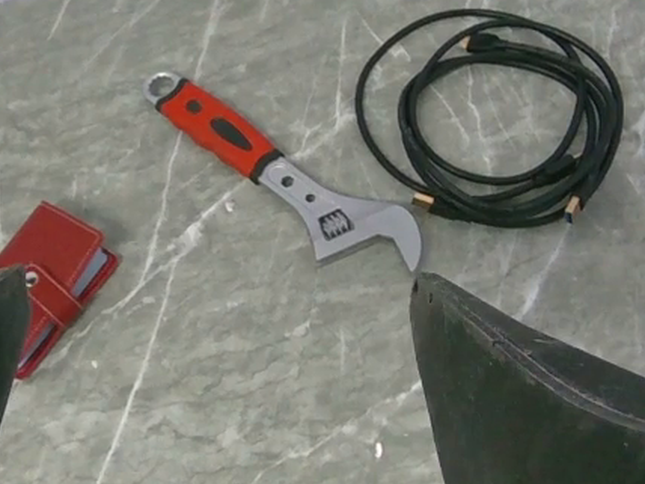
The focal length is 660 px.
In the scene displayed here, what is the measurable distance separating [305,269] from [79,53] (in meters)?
0.28

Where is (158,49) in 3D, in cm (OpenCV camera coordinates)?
(-13.6, -16.1, 52.4)

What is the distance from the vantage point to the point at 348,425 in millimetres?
393

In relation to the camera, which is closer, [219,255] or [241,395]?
[241,395]

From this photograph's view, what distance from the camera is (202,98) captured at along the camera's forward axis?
0.48 metres

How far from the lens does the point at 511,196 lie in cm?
43.1

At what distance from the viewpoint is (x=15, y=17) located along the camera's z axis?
0.56 metres

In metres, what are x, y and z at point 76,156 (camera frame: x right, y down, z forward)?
(-0.193, -0.067, 0.491)

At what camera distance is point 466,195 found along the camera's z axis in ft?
1.40

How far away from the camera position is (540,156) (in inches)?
17.76

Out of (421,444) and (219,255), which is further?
(219,255)

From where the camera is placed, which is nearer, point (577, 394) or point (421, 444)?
point (577, 394)

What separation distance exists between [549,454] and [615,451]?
0.052 ft

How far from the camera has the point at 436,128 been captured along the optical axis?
467 mm

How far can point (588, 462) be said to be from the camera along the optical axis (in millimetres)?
79

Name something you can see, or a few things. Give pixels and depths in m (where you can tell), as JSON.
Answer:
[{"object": "coiled black cable", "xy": [495, 116]}, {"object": "red-handled wrench", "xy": [270, 169], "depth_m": 0.455}]

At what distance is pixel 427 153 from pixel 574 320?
137 millimetres

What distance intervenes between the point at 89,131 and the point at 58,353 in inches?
7.00
